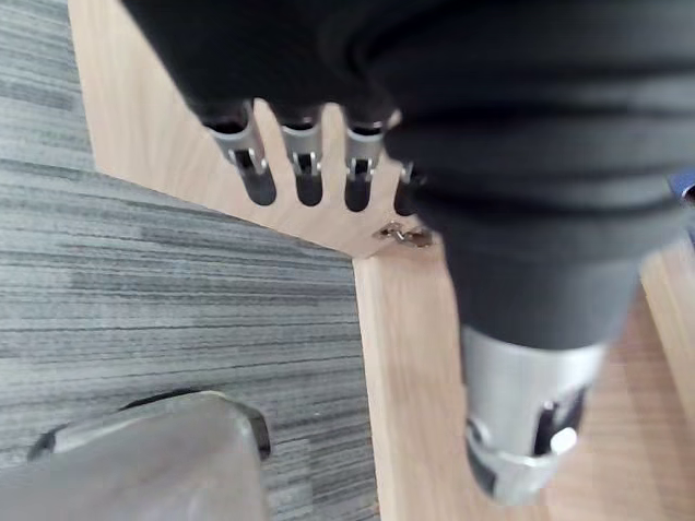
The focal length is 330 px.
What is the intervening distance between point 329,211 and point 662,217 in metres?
0.433

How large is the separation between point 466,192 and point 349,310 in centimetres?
58.1

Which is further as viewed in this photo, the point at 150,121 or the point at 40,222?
the point at 40,222

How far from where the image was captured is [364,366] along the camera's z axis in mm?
602

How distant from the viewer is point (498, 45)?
0.042 meters

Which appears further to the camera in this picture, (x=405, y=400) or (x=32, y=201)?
(x=405, y=400)

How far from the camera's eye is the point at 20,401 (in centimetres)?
37.8

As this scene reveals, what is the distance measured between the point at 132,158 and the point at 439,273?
21.61 inches

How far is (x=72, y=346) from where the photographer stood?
0.418 meters

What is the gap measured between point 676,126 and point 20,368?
56.4 centimetres

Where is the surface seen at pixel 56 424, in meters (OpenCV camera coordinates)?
(-0.338, 0.191, 0.387)

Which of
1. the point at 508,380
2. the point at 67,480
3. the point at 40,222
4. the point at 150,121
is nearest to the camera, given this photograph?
the point at 508,380

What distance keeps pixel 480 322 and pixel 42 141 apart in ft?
2.083

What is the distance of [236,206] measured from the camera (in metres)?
0.485

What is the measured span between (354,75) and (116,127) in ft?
1.283

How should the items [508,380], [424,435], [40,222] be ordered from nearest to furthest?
1. [508,380]
2. [40,222]
3. [424,435]

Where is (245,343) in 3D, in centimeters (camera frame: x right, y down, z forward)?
(-15.9, 12.9, 51.6)

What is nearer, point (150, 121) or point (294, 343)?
point (150, 121)

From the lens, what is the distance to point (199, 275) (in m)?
0.516

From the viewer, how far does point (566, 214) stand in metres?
0.046

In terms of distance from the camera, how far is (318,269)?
0.621 m

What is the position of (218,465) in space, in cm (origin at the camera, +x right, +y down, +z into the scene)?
(-7.2, 11.4, 18.3)

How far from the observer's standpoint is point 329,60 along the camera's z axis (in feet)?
0.198
